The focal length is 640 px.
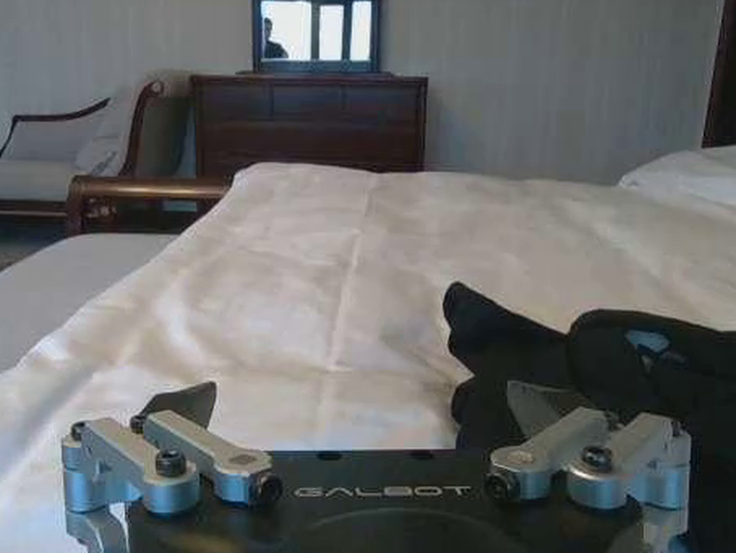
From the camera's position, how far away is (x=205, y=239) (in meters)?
0.966

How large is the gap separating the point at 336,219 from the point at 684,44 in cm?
320.4

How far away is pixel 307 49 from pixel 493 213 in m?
2.620

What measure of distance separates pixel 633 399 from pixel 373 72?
3.277 meters

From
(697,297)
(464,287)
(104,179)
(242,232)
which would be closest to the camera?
(464,287)

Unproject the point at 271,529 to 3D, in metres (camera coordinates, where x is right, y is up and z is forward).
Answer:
(-0.019, -0.049, 0.124)

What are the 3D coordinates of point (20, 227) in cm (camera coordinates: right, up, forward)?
(-197.6, 27.5, 350.0)

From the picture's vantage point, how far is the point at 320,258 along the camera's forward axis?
0.820 metres

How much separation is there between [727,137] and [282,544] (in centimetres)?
389.2

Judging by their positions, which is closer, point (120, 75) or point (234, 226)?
point (234, 226)

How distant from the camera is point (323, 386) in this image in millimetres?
478

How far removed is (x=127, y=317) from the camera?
0.626 m

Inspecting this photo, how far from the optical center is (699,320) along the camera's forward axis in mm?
690

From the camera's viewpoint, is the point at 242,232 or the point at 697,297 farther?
the point at 242,232

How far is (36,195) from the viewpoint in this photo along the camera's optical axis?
2.979 meters

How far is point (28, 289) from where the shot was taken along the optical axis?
122.9cm

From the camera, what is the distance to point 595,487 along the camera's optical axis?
0.139m

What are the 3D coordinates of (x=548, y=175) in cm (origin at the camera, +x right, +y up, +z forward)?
(101.7, 57.0, 366.2)

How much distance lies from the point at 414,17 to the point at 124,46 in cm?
162.4

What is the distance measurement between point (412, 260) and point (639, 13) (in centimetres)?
322.7

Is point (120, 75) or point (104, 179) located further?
point (120, 75)

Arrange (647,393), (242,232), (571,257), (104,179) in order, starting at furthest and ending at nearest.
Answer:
(104,179), (242,232), (571,257), (647,393)

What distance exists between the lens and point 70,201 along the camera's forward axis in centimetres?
171.8
